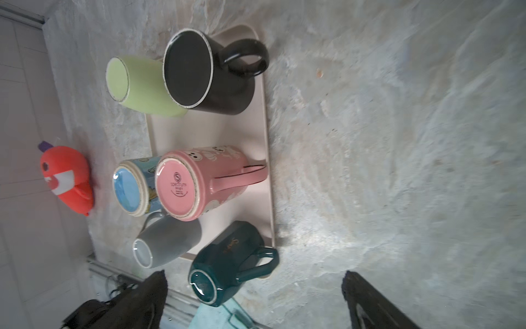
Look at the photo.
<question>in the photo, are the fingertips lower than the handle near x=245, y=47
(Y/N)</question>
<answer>Y.</answer>
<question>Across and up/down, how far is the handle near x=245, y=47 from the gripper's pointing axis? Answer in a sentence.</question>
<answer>To center the handle near x=245, y=47 on the tool axis, the gripper moves 1.3 centimeters left and 11.4 centimeters up.</answer>
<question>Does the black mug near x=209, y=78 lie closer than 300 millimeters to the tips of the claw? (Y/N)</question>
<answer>Y</answer>
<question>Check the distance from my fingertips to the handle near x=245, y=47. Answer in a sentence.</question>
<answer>The gap from the gripper tips to the handle near x=245, y=47 is around 20.9 centimeters.</answer>
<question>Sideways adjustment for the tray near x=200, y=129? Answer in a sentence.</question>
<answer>Compared with the fingertips, the tray near x=200, y=129 sits off to the side by 10.8 centimeters left.</answer>
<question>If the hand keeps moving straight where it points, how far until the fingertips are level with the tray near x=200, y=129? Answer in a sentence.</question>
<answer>The remaining forward travel before the fingers are even with the tray near x=200, y=129 is 28.7 centimeters.</answer>
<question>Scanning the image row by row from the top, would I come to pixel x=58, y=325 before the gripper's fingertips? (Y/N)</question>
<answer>N.</answer>
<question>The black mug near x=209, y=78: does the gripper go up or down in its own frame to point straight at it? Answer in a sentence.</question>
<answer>In the end effector's frame, the vertical direction toward the black mug near x=209, y=78 is up.</answer>
